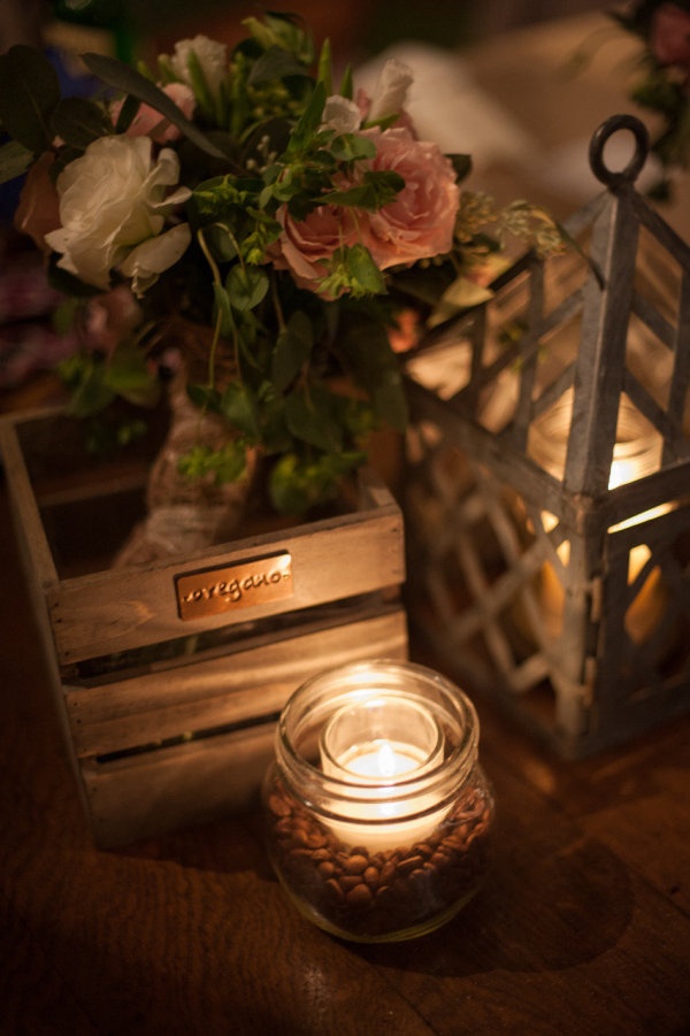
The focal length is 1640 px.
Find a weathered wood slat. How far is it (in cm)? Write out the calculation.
Pixel: (154, 592)
Edges: (54, 627), (399, 540)
Span in pixels = sqrt((399 - 54)^2 + (627 - 540)^2) = 356 px
True span: about 15.6 cm
Distance from the camera = focal length * true span / span in pixels = 1640 * 15.6 / 356 = 71.9 cm
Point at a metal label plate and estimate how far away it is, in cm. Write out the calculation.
Pixel: (234, 586)
Edges: (177, 600), (291, 572)
Span in pixels = sqrt((291 - 177)^2 + (600 - 572)^2) = 117 px
True span: about 5.2 cm
Distance from the camera = focal length * true span / span in pixels = 1640 * 5.2 / 117 = 72.9 cm
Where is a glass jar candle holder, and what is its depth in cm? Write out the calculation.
Pixel: (378, 802)
Edges: (376, 661), (381, 939)
Span in pixels = sqrt((381 - 376)^2 + (939 - 661)^2) = 278 px
True span: about 11.7 cm
Distance from the camera = focal length * true span / span in pixels = 1640 * 11.7 / 278 = 69.0 cm
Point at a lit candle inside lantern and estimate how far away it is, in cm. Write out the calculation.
Pixel: (622, 472)
Edges: (569, 400), (636, 639)
Span in pixels = sqrt((636 - 569)^2 + (639 - 400)^2) = 248 px
True span: about 11.9 cm
Distance from the camera = focal length * true span / span in pixels = 1640 * 11.9 / 248 = 78.7 cm
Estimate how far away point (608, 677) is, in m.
0.772
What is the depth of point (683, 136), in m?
0.812
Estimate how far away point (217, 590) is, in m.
0.719
